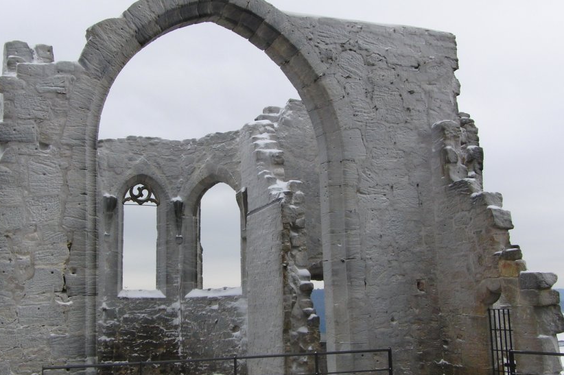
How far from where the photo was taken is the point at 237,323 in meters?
12.3

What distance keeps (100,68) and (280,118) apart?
15.2ft

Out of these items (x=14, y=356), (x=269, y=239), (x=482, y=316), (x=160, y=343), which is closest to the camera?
(x=14, y=356)

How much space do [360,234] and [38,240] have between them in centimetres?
387

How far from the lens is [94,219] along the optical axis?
271 inches

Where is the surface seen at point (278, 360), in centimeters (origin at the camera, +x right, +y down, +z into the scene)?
(-4, 234, 866)

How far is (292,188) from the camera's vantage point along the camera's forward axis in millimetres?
9030

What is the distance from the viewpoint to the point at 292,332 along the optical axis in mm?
8398

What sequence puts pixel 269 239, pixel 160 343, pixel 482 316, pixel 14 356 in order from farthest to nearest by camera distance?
pixel 160 343 → pixel 269 239 → pixel 482 316 → pixel 14 356

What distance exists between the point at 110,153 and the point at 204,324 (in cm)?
405

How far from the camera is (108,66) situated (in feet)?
23.7

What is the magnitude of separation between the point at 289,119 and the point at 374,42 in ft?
9.23

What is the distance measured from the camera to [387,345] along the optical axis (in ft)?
26.4

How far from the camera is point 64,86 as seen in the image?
6.95 meters

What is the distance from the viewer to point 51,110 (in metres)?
6.87

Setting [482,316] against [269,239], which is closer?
[482,316]

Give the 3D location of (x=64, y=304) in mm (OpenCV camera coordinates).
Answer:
(-2239, 1203, 6555)

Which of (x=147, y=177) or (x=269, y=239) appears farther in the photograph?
(x=147, y=177)

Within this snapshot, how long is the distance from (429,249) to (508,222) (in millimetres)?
1241

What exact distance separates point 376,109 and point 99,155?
6.84m

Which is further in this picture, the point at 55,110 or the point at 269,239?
the point at 269,239

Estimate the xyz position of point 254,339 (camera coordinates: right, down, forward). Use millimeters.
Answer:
(-427, 2389, 10118)

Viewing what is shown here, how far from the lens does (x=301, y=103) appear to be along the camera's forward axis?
1144 centimetres
